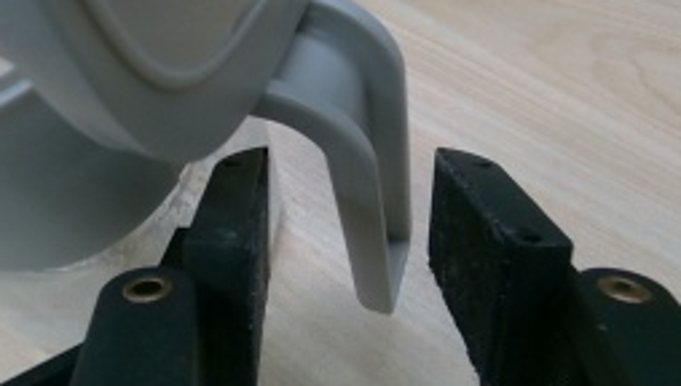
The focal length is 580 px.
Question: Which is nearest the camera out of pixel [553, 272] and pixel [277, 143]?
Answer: pixel [553, 272]

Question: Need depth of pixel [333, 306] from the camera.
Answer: 15.6 cm

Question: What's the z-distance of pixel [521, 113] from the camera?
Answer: 18.8 cm

